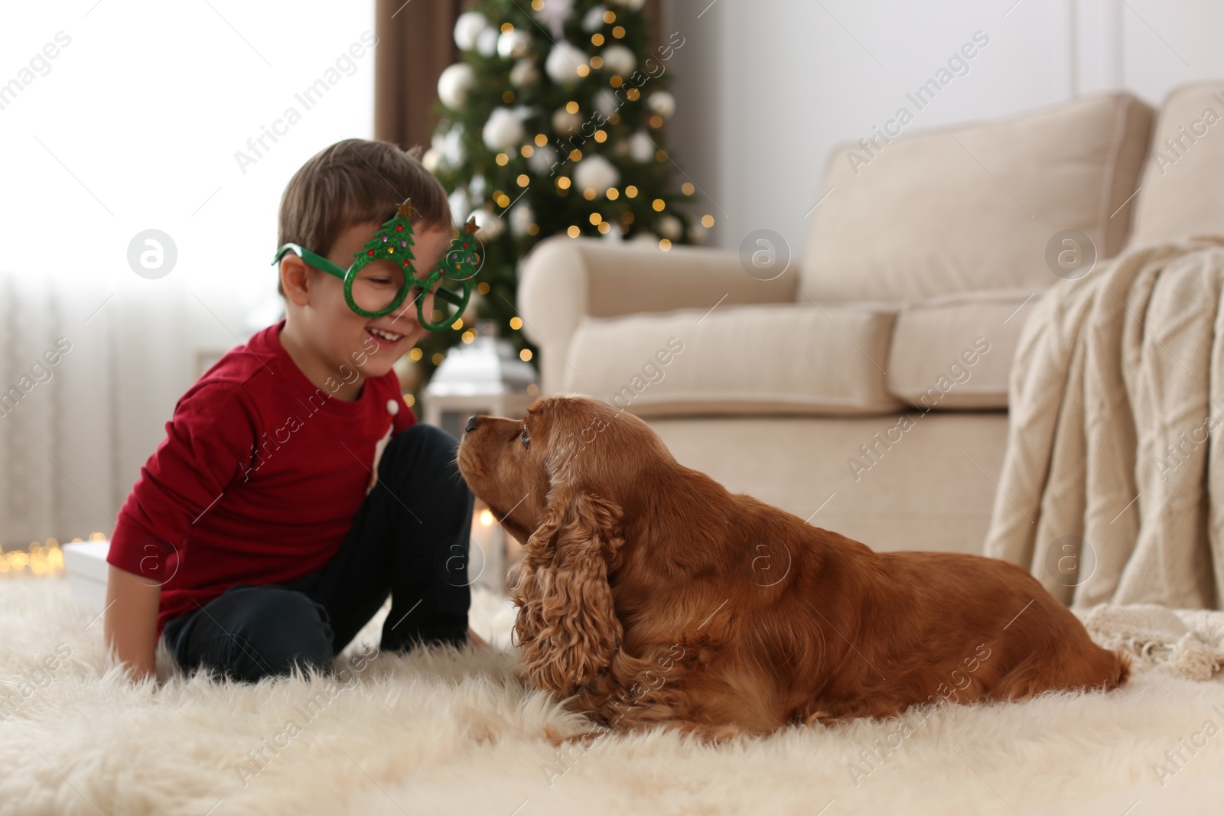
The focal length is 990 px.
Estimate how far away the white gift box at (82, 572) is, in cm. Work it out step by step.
Endpoints: (95, 541), (95, 611)
True size ≈ 14.8 cm
Apparent size = 611 − 541 = 70 px
Distance = focal length × true size / apparent size = 990 × 14.8 / 70 = 209.3 cm
